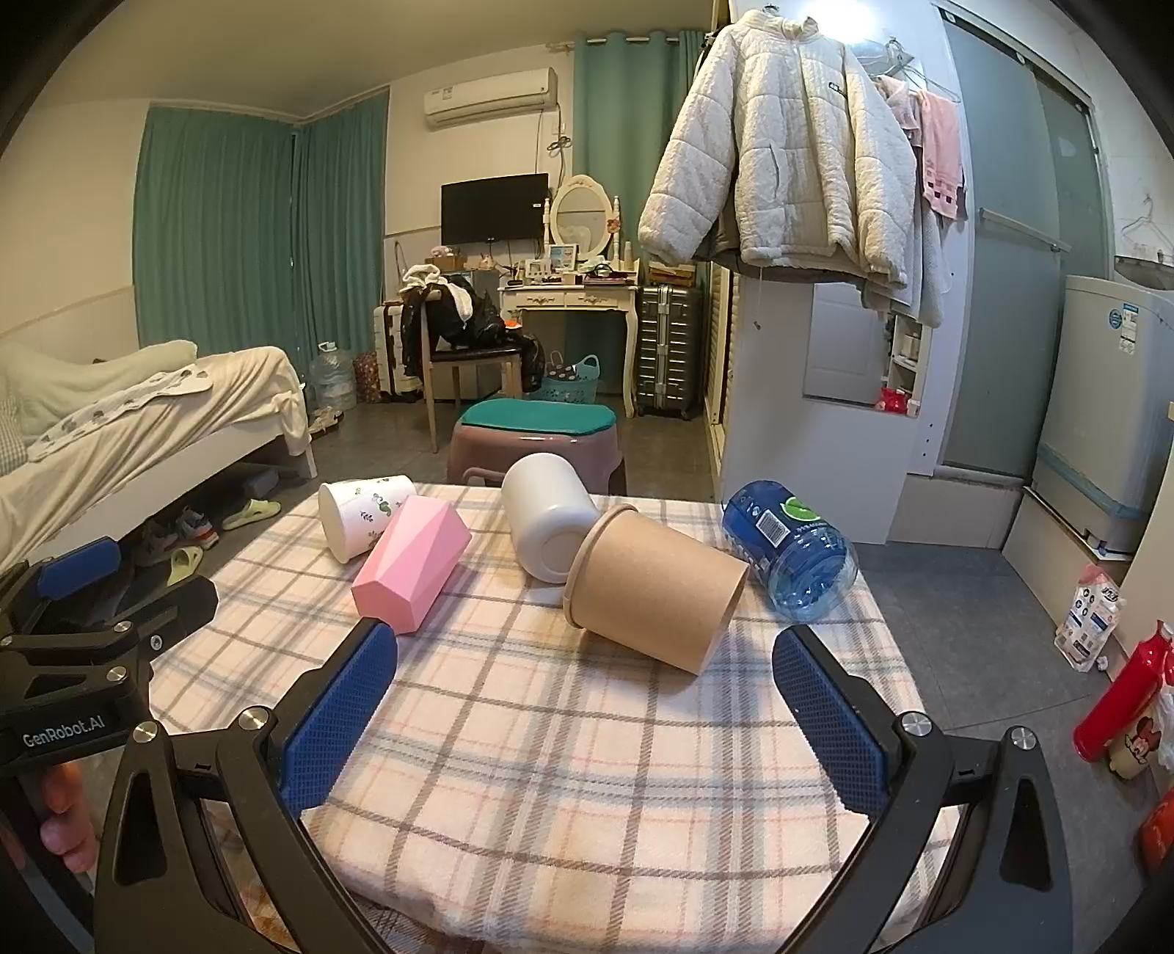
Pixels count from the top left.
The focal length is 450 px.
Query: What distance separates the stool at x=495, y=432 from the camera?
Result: 81.9 cm.
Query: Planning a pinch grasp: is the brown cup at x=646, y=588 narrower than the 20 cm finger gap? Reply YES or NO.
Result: YES.
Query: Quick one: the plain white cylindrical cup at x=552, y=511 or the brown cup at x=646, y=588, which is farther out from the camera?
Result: The plain white cylindrical cup.
